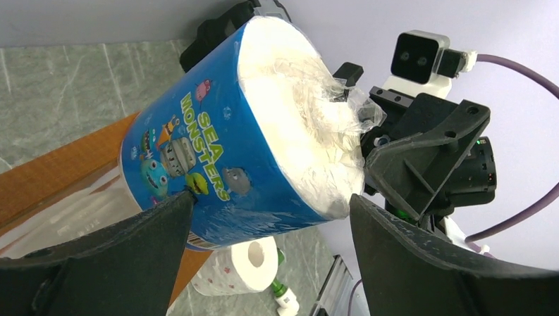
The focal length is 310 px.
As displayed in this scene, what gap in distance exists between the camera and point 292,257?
29.17 inches

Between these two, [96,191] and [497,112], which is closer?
[96,191]

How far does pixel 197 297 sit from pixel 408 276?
0.504 meters

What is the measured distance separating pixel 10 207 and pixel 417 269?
0.162m

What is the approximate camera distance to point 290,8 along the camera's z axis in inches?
28.27

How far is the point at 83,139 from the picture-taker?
0.167 m

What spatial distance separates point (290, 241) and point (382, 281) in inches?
26.75

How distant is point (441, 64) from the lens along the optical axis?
0.280m

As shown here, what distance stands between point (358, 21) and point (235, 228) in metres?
0.646

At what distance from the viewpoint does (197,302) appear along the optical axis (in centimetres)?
50.4

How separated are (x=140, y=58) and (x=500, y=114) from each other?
731 millimetres

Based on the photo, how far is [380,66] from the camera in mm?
683

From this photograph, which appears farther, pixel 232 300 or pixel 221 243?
pixel 232 300

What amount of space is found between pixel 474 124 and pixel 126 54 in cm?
57.3

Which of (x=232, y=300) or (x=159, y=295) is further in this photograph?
(x=232, y=300)

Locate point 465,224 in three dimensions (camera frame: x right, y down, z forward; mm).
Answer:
(453, 161, 727)

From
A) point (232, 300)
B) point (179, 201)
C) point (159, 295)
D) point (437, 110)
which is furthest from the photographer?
point (232, 300)

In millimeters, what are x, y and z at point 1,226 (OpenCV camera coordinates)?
(-118, 29, 128)

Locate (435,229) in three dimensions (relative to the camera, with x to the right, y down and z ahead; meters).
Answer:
(0.185, 0.084, 0.353)

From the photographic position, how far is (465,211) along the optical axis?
71.7cm

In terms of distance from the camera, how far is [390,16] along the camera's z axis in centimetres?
64.1

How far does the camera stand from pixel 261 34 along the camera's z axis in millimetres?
143

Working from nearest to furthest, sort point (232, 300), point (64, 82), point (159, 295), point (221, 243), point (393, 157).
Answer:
point (159, 295)
point (221, 243)
point (393, 157)
point (64, 82)
point (232, 300)
